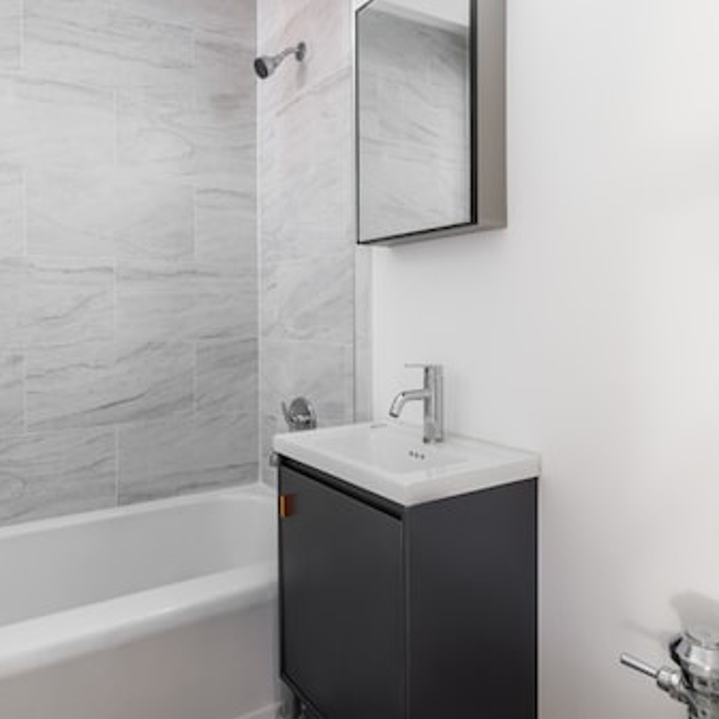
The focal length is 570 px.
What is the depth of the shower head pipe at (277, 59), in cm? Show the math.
Endpoints: (253, 69), (307, 50)
True size ≈ 20.3 cm
Size in pixels = √((307 − 253)² + (69 − 50)²) = 57 px
Distance from the camera = focal length × true size ÷ size in pixels = 570 × 20.3 ÷ 57 = 203.0 cm
